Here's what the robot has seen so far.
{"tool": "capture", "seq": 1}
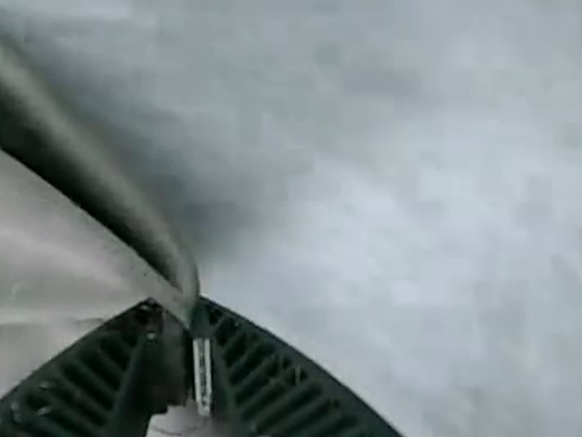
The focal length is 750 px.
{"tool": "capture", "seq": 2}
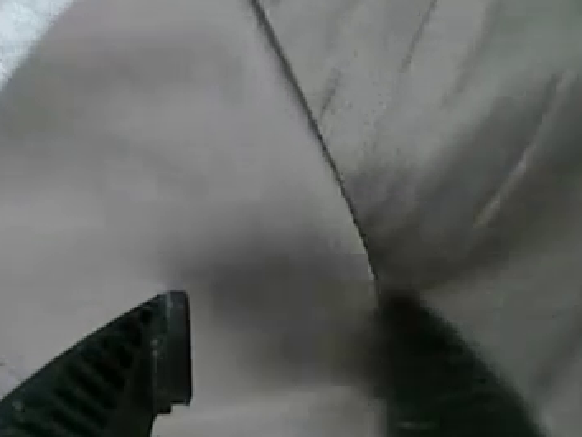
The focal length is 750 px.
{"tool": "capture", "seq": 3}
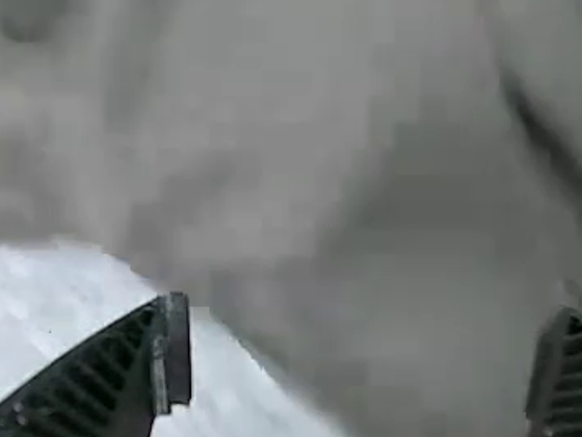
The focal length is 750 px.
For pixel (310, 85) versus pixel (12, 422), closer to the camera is pixel (12, 422).
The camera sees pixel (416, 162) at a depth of 9.6 in.
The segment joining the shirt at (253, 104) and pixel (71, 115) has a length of 2.3 in.
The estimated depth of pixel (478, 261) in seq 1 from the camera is 9.5 in.
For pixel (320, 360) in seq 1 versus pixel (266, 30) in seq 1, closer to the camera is pixel (266, 30) in seq 1.
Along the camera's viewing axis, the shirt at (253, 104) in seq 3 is 9.4 in out.
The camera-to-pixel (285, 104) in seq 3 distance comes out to 9.4 in.
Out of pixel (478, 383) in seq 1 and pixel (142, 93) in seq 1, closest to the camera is pixel (142, 93) in seq 1.
